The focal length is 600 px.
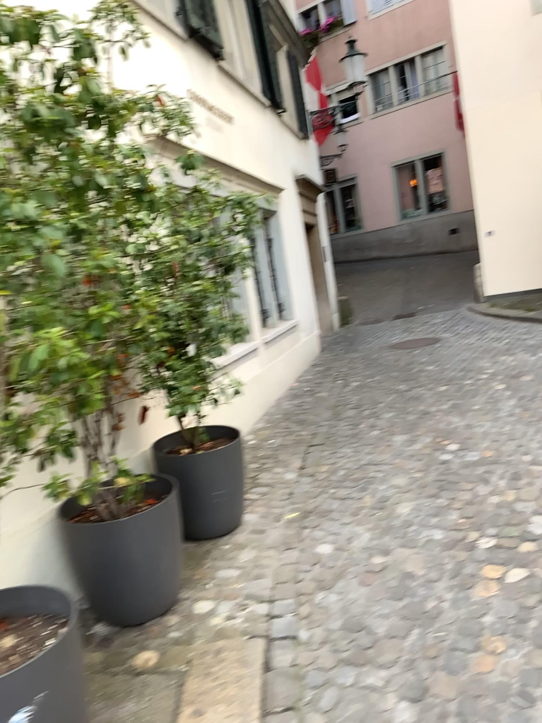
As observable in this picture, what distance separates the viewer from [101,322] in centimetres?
209

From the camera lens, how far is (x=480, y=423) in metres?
4.60

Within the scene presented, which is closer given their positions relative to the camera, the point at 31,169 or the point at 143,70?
the point at 31,169

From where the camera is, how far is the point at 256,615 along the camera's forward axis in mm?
2631

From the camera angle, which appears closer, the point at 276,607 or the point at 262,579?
the point at 276,607

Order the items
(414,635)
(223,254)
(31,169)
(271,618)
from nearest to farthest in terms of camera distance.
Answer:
(31,169), (414,635), (271,618), (223,254)

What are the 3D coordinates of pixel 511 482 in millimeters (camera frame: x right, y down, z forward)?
(1382, 714, 3494)

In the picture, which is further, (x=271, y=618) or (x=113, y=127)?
(x=271, y=618)

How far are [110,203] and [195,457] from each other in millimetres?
1625

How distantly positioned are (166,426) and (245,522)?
0.83 metres

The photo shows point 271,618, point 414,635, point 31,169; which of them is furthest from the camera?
point 271,618

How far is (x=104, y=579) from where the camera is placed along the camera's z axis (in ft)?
8.52

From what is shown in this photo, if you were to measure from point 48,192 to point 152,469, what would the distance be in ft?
5.73

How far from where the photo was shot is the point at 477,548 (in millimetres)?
2869

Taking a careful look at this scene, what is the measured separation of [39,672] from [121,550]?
2.88ft

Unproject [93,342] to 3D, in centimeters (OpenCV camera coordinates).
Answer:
(-63, -6, 211)

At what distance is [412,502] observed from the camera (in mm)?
3463

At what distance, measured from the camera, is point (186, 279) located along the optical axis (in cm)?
275

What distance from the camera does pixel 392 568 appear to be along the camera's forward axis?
2828mm

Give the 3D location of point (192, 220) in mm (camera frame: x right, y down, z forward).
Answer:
(-354, -614, 2668)

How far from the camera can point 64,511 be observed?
8.44 ft

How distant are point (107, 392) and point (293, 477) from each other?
5.92 feet

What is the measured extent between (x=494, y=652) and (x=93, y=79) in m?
2.37
